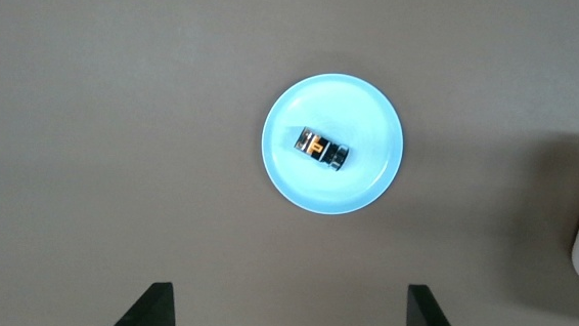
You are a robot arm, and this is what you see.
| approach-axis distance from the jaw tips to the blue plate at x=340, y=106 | 0.375 m. |
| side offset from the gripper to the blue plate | Right by 0.043 m. |
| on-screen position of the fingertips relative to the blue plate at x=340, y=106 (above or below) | Below. |
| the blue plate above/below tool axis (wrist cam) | Up by 0.096 m. |
